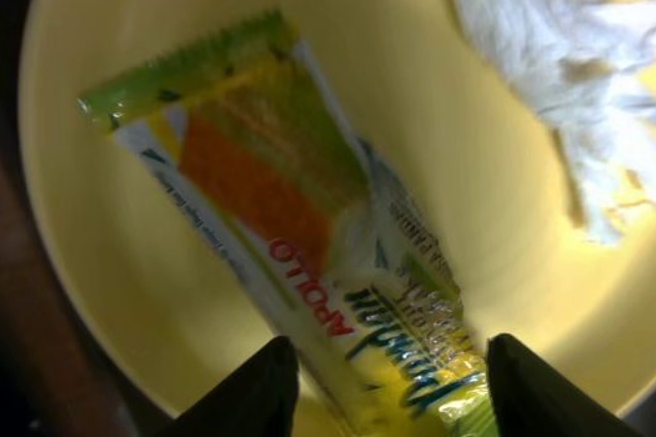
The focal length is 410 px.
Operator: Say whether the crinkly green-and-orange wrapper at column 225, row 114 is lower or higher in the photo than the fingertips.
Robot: Higher.
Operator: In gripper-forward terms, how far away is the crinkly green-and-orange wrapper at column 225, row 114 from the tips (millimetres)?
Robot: Approx. 32 mm.
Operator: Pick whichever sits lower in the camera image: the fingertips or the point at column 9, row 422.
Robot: The point at column 9, row 422.
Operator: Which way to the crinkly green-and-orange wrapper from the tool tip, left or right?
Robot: Left.
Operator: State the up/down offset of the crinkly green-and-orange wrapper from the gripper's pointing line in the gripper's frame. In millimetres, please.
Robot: Up: 50 mm.
